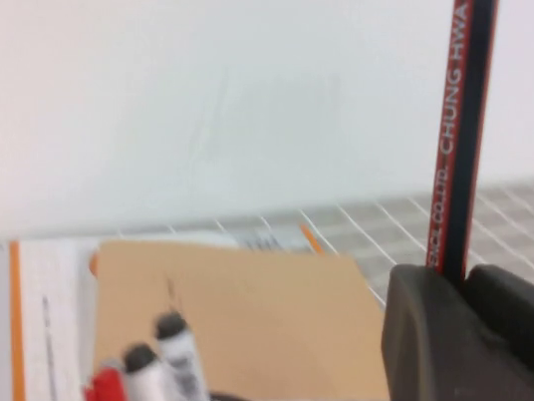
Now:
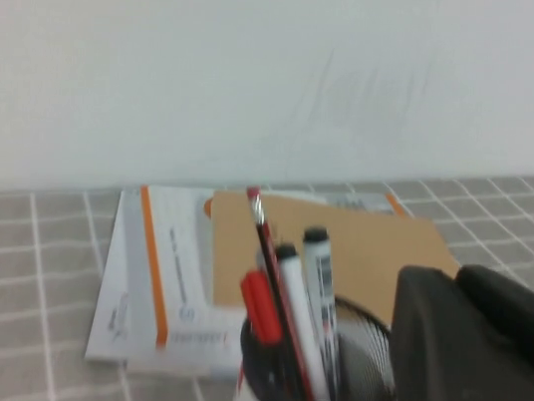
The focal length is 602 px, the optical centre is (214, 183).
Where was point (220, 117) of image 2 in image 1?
[102, 154]
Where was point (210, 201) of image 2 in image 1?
[97, 256]
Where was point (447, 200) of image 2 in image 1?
[368, 227]
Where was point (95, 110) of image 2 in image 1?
out of view
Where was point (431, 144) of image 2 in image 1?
[347, 166]
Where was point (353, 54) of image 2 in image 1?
[251, 74]
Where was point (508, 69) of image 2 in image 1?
[423, 81]
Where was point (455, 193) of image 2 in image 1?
[376, 217]
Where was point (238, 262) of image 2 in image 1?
[126, 335]
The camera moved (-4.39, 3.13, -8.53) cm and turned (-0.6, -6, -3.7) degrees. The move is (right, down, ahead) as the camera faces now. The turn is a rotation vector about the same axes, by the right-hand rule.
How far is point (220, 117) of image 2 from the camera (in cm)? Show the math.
Same point in image 1: (102, 154)
Lens distortion: small
With the camera's turn undone = (102, 154) rotated by (0.6, 6, 3.7) degrees = (168, 143)
Parallax in x = 168 - 220 = -52 px
Pixels from centre = 168 - 214 = -46 px
Depth = (focal length * move right - pixels from centre * move ahead) / parallax = (602 * (-4.39) - (-46) * (-8.53)) / (-52) = (-2642.78 - 392.38) / (-52) = -3035.16 / (-52) = 58.4 cm
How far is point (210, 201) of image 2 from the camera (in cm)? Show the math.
Same point in image 1: (97, 256)
Lens distortion: small
With the camera's turn undone = (97, 256) rotated by (0.6, 6, 3.7) degrees = (157, 243)
Parallax in x = 157 - 210 = -53 px
Pixels from centre = 157 - 214 = -57 px
Depth = (focal length * move right - pixels from centre * move ahead) / parallax = (602 * (-4.39) - (-57) * (-8.53)) / (-53) = (-2642.78 - 486.21) / (-53) = -3128.99 / (-53) = 59.0 cm
